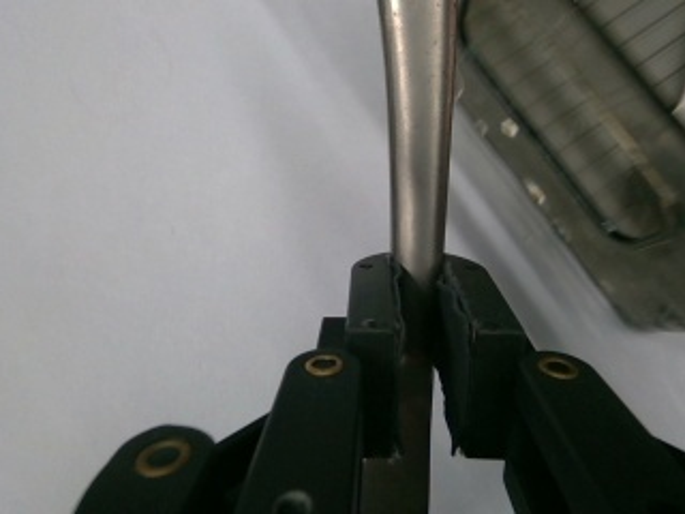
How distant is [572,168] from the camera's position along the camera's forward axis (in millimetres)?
130

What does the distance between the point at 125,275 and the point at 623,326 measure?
177 millimetres

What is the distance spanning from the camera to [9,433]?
0.543 feet

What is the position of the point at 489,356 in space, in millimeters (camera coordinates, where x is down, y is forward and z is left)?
(15, 68, -22)

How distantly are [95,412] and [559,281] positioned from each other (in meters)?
0.17

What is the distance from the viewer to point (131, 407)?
6.46 inches

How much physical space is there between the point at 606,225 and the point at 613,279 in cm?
2.4

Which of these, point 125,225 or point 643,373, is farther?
point 125,225

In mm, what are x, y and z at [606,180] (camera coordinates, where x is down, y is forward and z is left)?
(-20, 118, -70)

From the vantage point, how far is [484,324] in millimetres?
69

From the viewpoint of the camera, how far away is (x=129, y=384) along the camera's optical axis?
165 mm

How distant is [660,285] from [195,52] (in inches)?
7.07

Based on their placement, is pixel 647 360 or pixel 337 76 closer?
pixel 647 360

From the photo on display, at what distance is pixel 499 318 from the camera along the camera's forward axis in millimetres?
71

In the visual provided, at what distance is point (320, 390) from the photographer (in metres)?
0.06

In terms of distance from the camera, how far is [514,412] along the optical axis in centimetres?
6.9

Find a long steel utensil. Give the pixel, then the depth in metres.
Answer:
[418,129], 0.078 metres

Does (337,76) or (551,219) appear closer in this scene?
(551,219)
